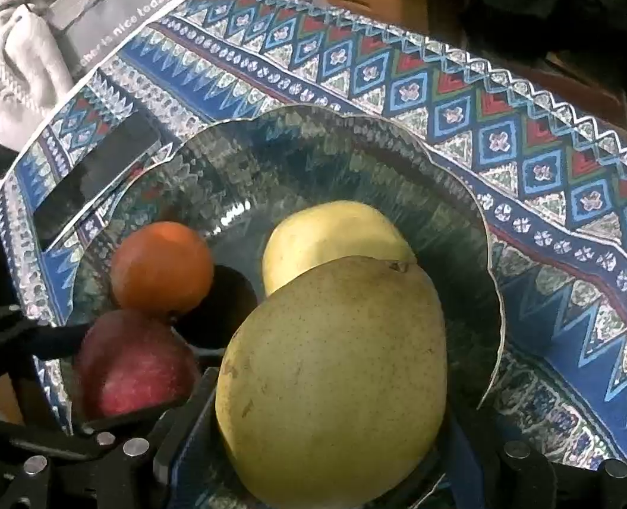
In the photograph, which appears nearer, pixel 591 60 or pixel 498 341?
pixel 498 341

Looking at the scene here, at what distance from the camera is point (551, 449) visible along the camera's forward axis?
0.400ft

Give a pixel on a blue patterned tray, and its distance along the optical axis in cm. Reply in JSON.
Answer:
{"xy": [608, 280], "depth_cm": 13.5}

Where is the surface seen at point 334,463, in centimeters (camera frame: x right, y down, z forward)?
(0.4, 4.6, 7.2)

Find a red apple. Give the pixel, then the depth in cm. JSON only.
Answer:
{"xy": [134, 363], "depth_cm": 14.3}

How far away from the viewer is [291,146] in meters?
0.255

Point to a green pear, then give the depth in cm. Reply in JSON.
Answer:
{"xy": [335, 375], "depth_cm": 7.5}

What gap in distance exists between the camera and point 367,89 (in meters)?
0.251

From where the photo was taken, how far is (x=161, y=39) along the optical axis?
1.140 feet

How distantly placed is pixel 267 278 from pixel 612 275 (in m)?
0.170

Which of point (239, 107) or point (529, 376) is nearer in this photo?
point (529, 376)

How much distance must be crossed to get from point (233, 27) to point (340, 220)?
0.302 meters

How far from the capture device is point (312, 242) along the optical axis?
5.95 inches

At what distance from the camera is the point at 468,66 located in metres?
0.224

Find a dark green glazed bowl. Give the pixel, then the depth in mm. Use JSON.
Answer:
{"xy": [282, 154], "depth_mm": 256}

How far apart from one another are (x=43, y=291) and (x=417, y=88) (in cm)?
34.6

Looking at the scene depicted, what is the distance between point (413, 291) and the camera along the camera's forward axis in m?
0.088

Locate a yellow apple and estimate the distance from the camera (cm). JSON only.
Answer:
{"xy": [324, 231], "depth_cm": 15.1}

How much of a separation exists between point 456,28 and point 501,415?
0.761 m

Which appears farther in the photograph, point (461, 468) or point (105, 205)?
point (105, 205)

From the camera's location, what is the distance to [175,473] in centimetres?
6.6

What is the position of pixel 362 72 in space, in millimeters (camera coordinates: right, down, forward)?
(36, -139, 254)
